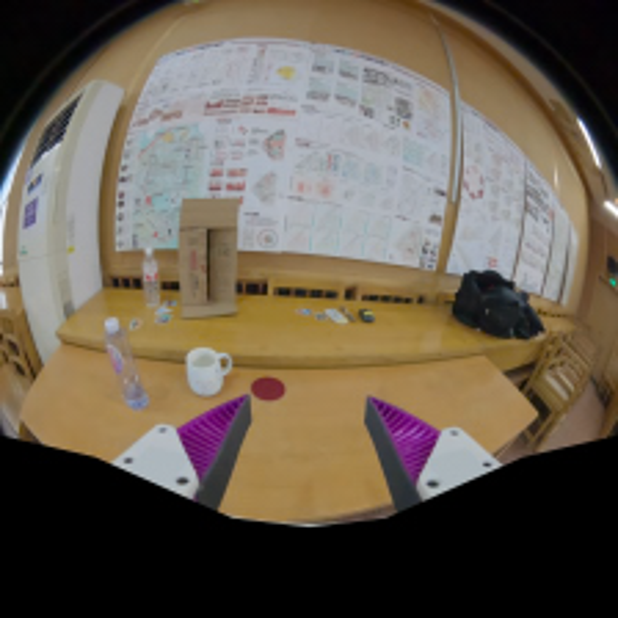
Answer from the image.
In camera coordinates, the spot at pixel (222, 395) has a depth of 0.547 m.
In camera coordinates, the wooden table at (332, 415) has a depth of 0.546 m.
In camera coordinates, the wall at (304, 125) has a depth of 0.802 m.
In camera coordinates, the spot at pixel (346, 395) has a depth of 0.613 m.
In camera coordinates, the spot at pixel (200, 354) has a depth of 0.549 m.
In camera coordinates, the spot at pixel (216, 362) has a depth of 0.523 m.
